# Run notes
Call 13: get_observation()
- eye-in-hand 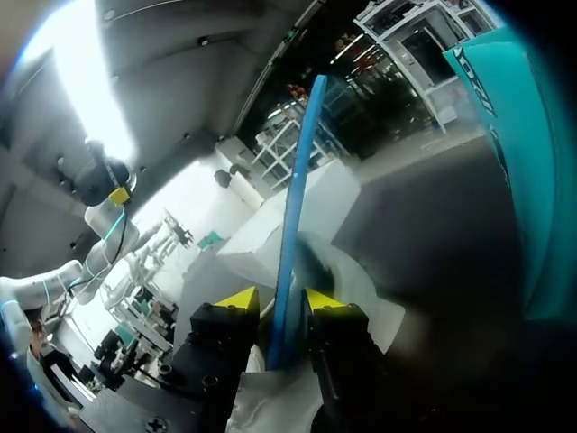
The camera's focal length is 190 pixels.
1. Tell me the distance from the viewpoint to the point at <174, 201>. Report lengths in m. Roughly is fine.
4.1
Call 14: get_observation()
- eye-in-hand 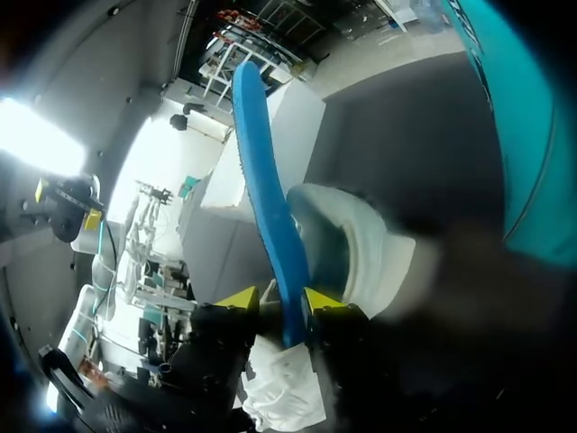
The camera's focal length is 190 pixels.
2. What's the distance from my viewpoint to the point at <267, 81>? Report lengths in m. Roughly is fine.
3.3
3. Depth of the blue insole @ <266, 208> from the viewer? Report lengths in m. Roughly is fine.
0.1
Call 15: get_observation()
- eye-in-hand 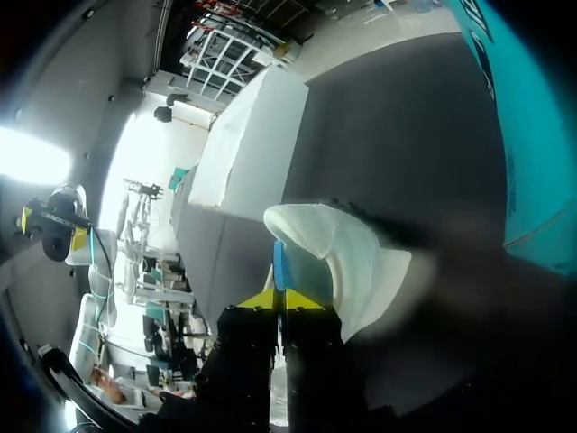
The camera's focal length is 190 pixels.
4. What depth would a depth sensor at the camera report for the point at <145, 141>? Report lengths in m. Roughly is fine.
3.3
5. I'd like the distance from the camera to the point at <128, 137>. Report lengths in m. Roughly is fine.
3.1
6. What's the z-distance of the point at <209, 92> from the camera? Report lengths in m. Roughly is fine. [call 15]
3.9
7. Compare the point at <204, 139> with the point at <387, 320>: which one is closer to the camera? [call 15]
point at <387, 320>
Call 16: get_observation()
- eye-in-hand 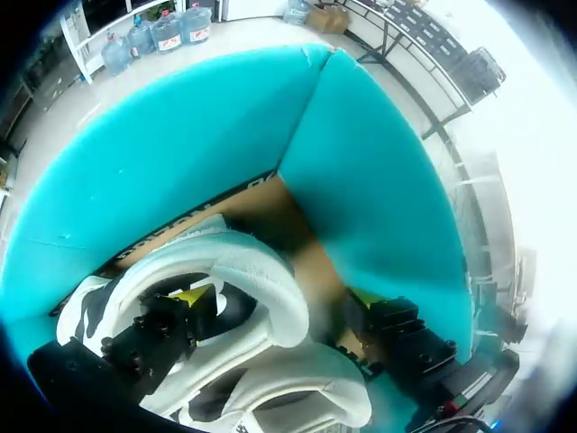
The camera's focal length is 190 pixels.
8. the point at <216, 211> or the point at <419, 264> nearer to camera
point at <419, 264>
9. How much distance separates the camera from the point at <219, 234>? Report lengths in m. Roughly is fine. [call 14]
0.7
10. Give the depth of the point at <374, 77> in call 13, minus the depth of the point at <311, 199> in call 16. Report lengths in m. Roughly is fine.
2.7
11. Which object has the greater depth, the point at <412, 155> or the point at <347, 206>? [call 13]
point at <412, 155>
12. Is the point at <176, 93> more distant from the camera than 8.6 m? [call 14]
Nope.
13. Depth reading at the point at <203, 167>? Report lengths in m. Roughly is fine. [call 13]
4.6
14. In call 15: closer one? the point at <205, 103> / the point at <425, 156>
point at <425, 156>
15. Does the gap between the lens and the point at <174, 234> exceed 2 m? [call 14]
Yep.
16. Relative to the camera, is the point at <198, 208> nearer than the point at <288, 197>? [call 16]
Yep.
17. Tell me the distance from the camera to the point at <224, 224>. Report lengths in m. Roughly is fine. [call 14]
0.6
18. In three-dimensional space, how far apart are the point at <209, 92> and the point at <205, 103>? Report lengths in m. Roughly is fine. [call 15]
0.4
